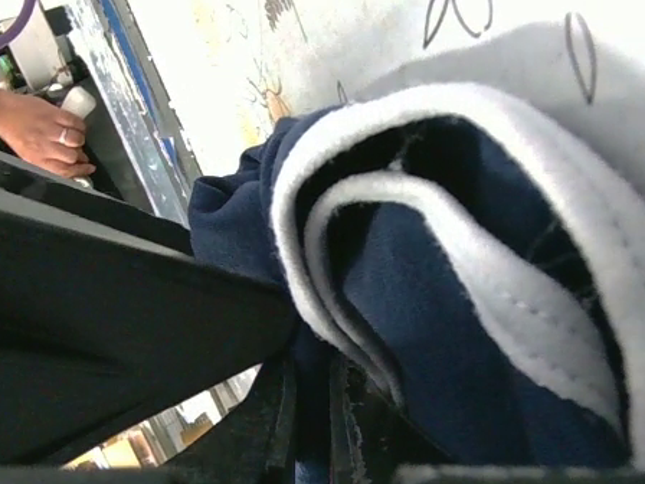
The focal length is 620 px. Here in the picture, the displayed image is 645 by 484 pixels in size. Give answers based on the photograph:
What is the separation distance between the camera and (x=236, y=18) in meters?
0.140

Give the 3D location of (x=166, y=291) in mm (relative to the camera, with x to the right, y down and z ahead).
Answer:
(-29, 9, 116)

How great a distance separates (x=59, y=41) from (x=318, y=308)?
0.935 m

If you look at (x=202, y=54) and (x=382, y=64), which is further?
(x=202, y=54)

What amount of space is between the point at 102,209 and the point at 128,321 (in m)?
0.043

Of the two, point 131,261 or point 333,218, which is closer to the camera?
point 333,218

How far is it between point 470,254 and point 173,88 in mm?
219

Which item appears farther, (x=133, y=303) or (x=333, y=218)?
(x=133, y=303)

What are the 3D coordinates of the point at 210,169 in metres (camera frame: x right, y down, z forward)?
(-0.046, -0.030, 0.260)

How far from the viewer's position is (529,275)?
6.3 cm

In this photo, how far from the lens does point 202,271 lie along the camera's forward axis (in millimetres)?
118

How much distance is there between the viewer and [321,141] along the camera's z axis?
8.0 centimetres

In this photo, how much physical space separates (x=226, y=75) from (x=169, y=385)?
0.086 metres

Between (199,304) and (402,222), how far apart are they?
5.3 centimetres

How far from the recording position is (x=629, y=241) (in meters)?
0.052

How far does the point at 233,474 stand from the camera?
7.3 centimetres

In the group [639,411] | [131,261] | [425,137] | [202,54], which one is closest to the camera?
[639,411]

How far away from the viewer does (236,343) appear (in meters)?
0.126

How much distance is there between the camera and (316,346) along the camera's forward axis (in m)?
0.127

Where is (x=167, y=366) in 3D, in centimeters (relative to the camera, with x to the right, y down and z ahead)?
(-3.1, 2.5, 12.1)

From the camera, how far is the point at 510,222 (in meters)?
0.068

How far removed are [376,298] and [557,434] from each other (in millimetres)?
32

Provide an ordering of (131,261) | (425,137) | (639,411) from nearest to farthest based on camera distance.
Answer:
(639,411) → (425,137) → (131,261)
